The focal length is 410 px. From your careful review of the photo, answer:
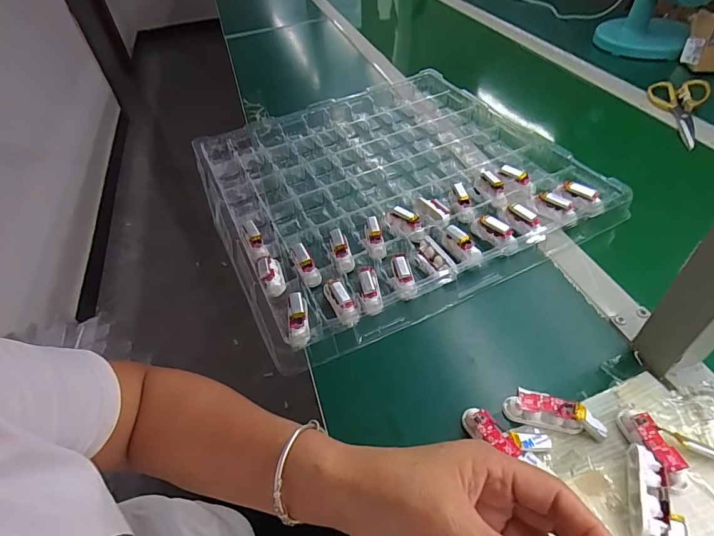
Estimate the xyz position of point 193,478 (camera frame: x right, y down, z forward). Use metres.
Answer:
(-0.121, 0.155, 0.301)

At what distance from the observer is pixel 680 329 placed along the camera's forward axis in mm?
336

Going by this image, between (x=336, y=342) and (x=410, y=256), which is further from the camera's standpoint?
(x=410, y=256)

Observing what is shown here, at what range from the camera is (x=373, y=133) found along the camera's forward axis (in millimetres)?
686

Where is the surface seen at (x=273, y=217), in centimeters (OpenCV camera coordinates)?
(-11.5, -7.0, 56.4)

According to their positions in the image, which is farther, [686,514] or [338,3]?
[338,3]

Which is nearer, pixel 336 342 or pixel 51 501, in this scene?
pixel 51 501

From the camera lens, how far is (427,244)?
0.482 metres

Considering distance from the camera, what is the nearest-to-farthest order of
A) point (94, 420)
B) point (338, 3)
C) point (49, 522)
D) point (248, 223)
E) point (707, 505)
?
point (49, 522) → point (94, 420) → point (707, 505) → point (248, 223) → point (338, 3)

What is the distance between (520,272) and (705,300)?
0.571ft

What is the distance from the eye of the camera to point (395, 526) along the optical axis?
0.697 ft

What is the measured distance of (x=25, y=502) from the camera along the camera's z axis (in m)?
0.204

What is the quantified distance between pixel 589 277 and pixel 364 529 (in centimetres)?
35.7

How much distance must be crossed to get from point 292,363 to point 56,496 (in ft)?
0.685

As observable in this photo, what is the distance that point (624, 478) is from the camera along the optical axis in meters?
0.316

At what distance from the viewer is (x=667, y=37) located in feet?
2.719

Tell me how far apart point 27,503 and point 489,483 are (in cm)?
23.8

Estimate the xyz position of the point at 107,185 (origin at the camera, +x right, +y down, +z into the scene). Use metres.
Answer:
(-1.212, -0.401, 1.980)

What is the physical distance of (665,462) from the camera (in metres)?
0.304

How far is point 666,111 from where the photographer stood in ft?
2.187

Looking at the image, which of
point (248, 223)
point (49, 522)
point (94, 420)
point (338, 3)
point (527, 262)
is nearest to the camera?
point (49, 522)

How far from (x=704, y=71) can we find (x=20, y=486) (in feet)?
3.597

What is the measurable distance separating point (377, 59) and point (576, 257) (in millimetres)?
844
